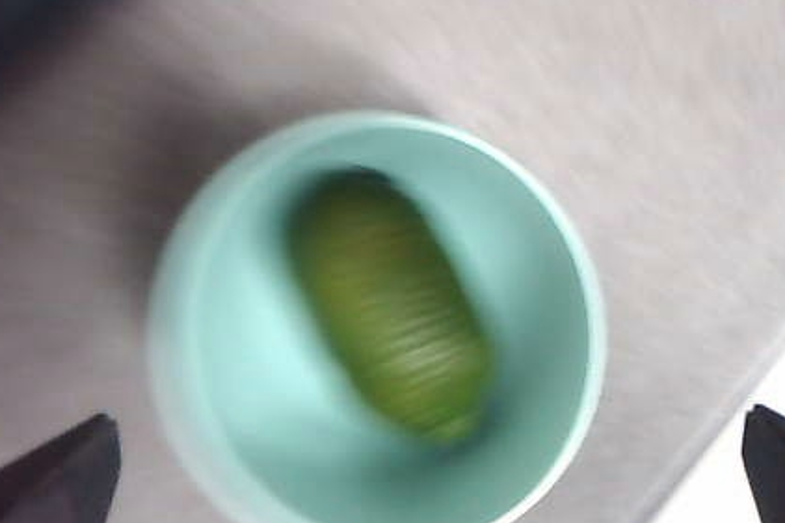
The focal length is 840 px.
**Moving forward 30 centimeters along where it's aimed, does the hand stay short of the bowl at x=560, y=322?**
No.

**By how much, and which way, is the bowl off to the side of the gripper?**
3.7 centimeters to the right.

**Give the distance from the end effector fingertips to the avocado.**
Around 11.7 centimeters.

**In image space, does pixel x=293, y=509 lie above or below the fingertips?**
Below.

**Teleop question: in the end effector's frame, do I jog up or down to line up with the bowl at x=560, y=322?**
Down.

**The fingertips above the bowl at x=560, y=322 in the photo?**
No.

